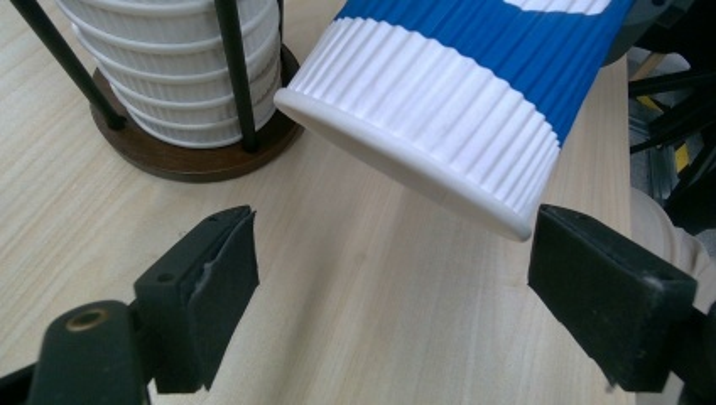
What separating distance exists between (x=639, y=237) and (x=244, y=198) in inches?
11.96

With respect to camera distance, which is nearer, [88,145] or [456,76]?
[456,76]

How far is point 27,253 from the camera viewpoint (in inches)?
6.13

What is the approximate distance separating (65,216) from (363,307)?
0.467 feet

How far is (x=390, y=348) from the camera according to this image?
16.7 cm

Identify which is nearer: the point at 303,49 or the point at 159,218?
the point at 159,218

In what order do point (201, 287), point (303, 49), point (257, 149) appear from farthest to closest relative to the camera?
point (303, 49), point (257, 149), point (201, 287)

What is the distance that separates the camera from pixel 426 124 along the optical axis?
71 millimetres

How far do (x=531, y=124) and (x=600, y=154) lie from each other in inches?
8.39

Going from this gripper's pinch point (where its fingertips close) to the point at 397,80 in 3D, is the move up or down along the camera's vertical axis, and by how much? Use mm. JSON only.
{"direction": "up", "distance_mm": 32}

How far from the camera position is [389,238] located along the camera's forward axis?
19.0cm

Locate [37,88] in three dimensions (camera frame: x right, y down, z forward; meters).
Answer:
(-0.166, -0.059, 0.188)

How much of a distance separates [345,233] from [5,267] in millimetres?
145

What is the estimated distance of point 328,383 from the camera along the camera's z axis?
156mm

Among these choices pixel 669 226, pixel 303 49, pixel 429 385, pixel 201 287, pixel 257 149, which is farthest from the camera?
pixel 669 226

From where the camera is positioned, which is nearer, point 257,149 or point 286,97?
point 286,97

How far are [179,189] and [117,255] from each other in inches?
1.57

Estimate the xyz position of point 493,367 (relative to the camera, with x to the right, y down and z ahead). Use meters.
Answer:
(0.064, 0.077, 0.172)

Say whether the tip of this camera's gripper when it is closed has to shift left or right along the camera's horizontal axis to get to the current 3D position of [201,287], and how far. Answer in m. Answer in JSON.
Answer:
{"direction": "left", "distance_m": 0.038}

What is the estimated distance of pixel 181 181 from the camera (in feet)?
0.59

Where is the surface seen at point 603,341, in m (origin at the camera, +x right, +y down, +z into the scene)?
(0.045, 0.025, 0.066)

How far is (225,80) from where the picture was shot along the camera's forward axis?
14.6 cm

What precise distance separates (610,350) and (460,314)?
0.12m

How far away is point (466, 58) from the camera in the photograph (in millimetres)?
72

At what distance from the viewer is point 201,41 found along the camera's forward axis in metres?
0.13

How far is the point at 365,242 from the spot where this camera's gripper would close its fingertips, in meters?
0.07

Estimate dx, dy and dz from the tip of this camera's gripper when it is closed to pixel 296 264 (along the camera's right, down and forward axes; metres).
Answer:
(-0.039, 0.022, 0.062)
